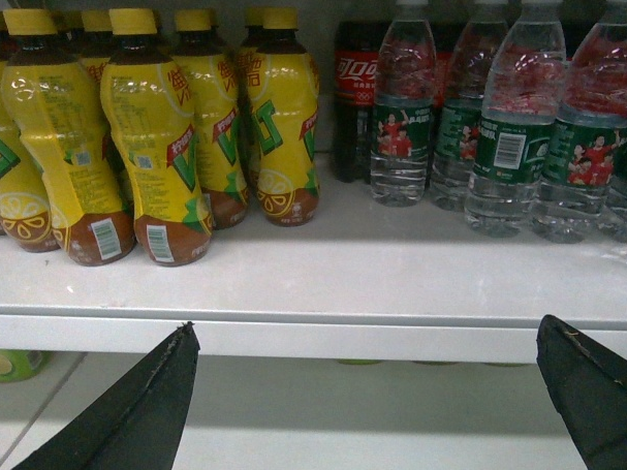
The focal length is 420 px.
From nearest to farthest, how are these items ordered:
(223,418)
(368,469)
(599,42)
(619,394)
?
(619,394) < (599,42) < (368,469) < (223,418)

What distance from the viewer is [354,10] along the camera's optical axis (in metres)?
0.52

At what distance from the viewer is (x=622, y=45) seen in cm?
32.8

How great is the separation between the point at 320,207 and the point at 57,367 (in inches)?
18.36

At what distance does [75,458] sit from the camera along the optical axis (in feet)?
0.20

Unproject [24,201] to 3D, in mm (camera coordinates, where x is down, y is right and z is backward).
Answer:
(-30, -259, -380)

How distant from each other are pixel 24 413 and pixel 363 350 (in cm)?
49.9

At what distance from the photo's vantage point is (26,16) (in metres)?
0.30

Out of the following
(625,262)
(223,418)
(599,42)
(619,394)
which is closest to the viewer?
(619,394)

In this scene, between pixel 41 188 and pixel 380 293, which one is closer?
pixel 380 293

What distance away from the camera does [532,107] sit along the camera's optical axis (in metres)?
0.36

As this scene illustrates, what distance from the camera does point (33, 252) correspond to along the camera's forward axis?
1.329 ft

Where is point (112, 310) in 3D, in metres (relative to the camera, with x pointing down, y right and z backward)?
(0.060, -0.159, -0.330)

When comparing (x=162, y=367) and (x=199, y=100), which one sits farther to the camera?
(x=199, y=100)

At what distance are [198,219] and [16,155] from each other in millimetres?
161

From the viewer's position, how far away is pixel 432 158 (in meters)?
0.47

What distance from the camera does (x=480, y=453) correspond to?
0.48 meters

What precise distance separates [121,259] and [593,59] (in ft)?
1.47

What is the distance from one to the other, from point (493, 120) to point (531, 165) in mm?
55

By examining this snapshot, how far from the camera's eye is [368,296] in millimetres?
338

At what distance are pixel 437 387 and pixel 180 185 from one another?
1.429 feet

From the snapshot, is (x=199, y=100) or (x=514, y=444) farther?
(x=514, y=444)

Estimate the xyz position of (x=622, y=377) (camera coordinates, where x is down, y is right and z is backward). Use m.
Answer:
(0.027, 0.058, -0.074)
